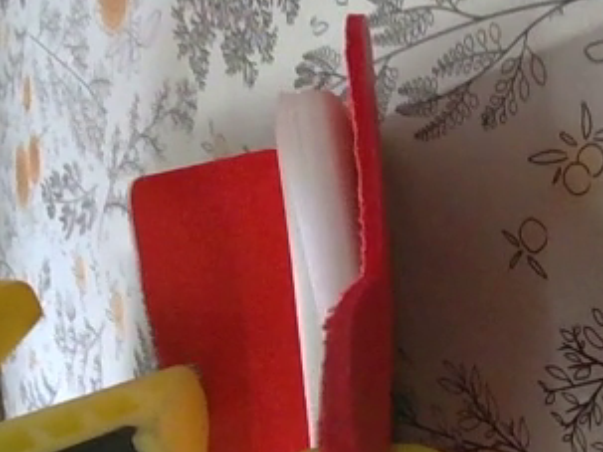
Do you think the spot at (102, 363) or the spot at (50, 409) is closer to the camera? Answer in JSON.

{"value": "spot at (50, 409)"}

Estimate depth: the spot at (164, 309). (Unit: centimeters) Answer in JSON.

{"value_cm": 21.1}

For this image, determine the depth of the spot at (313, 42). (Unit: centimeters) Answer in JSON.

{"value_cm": 17.5}

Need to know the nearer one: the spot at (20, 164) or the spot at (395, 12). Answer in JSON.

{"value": "spot at (395, 12)"}

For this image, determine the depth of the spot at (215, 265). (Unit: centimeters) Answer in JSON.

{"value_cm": 19.0}

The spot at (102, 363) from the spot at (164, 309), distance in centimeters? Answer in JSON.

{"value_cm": 15.4}

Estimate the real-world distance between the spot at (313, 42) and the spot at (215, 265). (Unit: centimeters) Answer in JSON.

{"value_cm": 5.8}

